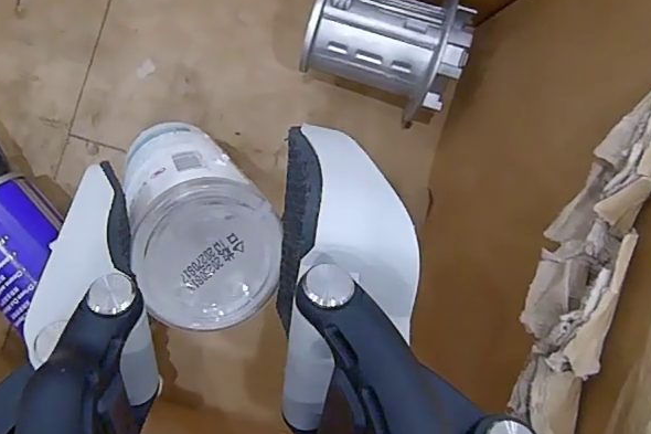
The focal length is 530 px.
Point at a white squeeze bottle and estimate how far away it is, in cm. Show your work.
Pixel: (203, 225)
Edge pixels: (132, 233), (274, 215)
Size in the image = √((274 - 132)² + (233 - 215)²) = 143 px
Real size ≈ 2.9 cm
Distance from the camera = focal length · real size / size in the image = 530 · 2.9 / 143 = 10.7 cm
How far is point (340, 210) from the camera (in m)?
0.09
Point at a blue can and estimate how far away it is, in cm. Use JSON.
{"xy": [2, 230], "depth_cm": 21.4}
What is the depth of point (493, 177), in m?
0.19
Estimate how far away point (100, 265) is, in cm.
9.6
